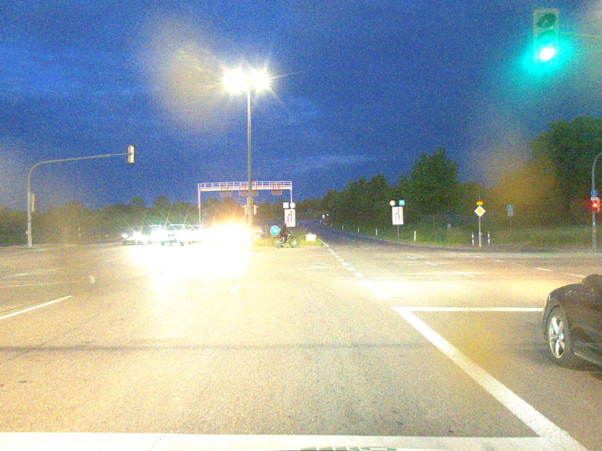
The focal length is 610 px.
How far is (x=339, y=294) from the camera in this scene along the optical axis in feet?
46.9

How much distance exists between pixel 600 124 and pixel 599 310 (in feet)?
187

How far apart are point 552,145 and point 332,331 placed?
5225 cm

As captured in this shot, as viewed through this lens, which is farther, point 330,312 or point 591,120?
point 591,120

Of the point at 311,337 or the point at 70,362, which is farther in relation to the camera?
the point at 311,337

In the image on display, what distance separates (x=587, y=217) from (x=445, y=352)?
51390 millimetres

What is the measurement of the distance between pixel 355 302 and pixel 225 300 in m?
2.81

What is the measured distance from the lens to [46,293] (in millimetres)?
14305

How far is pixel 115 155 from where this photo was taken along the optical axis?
41.7 metres

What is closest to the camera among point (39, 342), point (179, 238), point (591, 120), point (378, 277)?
point (39, 342)

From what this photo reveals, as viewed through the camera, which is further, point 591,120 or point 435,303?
point 591,120

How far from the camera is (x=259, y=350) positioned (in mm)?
7717

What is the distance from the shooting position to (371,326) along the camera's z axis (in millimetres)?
9596

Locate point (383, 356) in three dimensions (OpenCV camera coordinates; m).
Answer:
(0.99, 1.50, 7.28)

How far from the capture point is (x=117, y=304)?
12.2 m

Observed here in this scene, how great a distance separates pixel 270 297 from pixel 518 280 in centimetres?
852

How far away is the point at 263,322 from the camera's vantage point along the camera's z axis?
1009cm

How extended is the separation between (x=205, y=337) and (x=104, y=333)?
150 centimetres

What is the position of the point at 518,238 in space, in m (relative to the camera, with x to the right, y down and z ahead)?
(17.22, 0.95, 47.64)

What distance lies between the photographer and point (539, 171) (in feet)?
186

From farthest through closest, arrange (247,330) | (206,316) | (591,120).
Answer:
(591,120), (206,316), (247,330)

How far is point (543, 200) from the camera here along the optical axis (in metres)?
55.3

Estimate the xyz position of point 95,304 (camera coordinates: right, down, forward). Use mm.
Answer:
(-4100, 1501, 12223)
